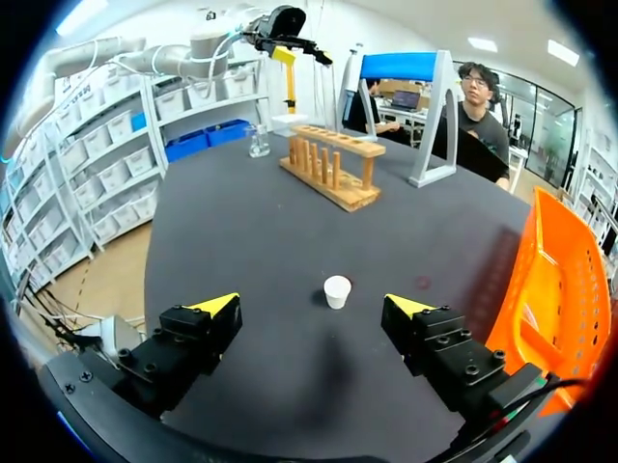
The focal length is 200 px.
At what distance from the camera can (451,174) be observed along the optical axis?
38.6 cm

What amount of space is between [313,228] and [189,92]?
190.9cm

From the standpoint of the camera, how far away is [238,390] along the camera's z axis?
11.2cm

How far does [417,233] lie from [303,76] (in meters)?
2.775

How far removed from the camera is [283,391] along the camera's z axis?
0.114 metres

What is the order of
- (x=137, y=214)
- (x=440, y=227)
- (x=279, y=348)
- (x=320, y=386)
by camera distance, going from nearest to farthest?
(x=320, y=386) < (x=279, y=348) < (x=440, y=227) < (x=137, y=214)

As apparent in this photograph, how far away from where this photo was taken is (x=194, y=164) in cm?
55.5

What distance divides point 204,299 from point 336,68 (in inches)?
127.06

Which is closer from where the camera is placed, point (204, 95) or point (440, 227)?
point (440, 227)

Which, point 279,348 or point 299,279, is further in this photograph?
point 299,279

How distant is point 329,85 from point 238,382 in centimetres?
312.5

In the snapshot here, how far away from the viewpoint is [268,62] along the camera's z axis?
184.6 cm

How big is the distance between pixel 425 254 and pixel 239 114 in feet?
8.327

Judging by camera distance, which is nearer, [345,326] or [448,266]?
[345,326]

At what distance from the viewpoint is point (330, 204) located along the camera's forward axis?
0.308 meters

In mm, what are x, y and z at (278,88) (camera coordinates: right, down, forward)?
(-434, -1721, 2113)

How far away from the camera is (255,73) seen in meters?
1.783

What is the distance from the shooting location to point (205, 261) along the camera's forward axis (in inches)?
8.88

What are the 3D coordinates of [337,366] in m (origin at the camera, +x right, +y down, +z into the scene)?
(0.019, 0.108, 0.129)

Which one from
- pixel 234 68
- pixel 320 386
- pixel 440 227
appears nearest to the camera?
pixel 320 386

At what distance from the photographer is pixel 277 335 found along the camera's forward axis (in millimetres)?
154

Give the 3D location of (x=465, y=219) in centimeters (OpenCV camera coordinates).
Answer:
(24.0, -0.9, 25.4)

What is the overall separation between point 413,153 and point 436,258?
15.62 inches
